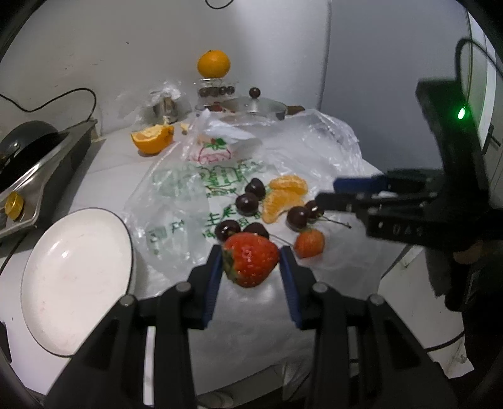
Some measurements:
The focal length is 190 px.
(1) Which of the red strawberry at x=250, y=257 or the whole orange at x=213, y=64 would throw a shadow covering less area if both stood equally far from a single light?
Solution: the red strawberry
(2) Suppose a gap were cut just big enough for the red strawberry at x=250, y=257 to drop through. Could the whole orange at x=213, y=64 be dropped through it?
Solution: no
